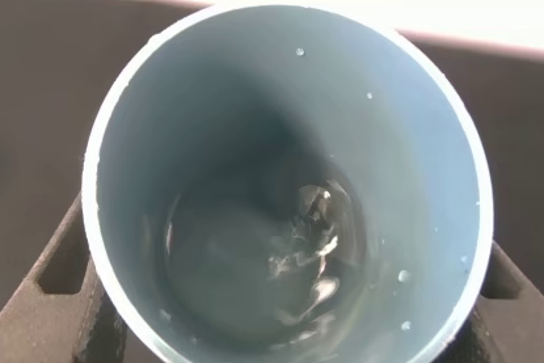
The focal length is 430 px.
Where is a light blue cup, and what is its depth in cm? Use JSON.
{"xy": [260, 80], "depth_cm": 11.4}
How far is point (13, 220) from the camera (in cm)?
37.7
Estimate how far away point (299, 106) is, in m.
0.122
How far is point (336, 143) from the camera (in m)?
0.128
